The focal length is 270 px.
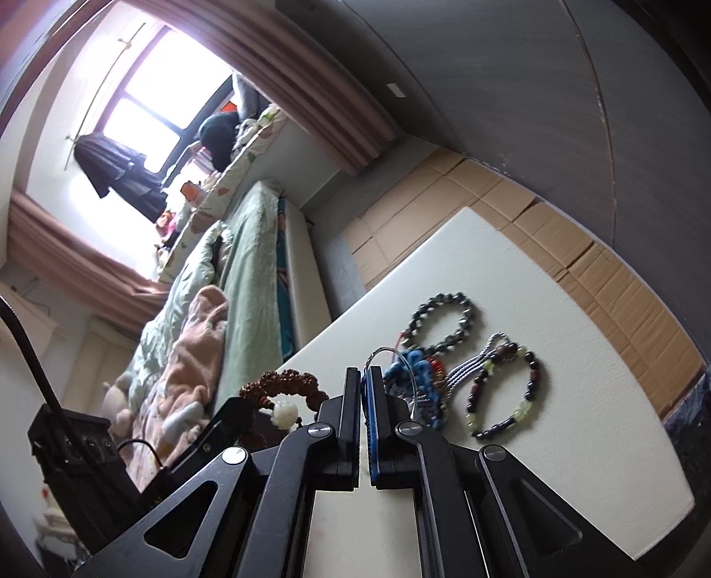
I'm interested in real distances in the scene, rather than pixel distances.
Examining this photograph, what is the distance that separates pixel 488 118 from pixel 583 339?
30.01 inches

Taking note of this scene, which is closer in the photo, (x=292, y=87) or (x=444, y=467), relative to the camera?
(x=444, y=467)

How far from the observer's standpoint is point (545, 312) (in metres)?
0.175

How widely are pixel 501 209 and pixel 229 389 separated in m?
0.912

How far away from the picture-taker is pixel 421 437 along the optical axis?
0.244 feet

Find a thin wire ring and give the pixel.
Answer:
[402,356]

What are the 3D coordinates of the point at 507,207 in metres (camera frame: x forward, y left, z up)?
(0.760, -0.481, 0.323)

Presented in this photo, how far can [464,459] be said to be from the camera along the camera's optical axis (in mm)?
69

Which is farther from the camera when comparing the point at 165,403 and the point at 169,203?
the point at 169,203

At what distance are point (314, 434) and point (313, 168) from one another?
174.8cm

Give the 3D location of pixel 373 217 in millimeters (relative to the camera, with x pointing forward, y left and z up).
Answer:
(1250, -65, 419)

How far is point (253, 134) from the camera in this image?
137.7cm

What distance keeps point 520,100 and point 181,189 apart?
190.6cm

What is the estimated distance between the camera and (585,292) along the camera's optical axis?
49.6 centimetres

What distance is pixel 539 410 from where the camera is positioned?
0.150m

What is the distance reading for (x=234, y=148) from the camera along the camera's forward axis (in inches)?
57.33

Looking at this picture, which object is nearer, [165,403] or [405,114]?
[165,403]

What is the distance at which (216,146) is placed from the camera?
148.3 cm
